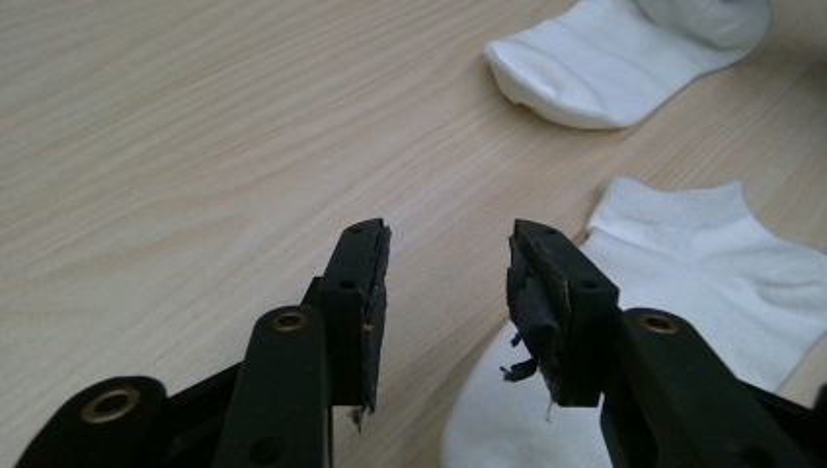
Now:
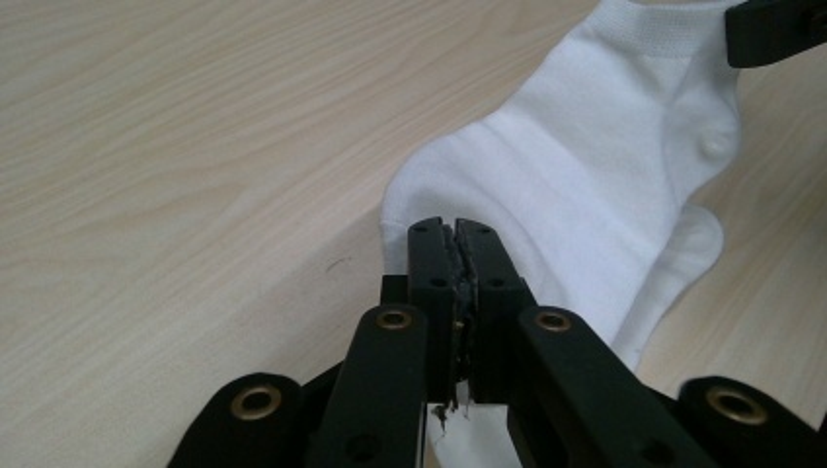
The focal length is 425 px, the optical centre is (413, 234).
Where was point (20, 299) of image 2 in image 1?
out of view
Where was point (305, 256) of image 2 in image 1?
hidden
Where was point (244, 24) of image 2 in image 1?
[259, 27]
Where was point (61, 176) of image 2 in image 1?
[40, 206]
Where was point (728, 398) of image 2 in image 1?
on the gripper
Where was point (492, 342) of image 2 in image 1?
on the gripper
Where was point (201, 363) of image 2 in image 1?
hidden
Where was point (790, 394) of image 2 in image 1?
out of view
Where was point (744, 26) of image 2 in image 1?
moved
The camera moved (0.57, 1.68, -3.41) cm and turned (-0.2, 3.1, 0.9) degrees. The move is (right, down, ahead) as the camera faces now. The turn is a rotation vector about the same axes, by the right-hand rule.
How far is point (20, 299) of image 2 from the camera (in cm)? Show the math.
Same point in image 1: out of view, so can't triangulate
Estimated depth ≈ 15.7 cm
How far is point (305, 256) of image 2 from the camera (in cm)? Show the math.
Same point in image 1: hidden, so can't triangulate
Estimated depth ≈ 18.1 cm
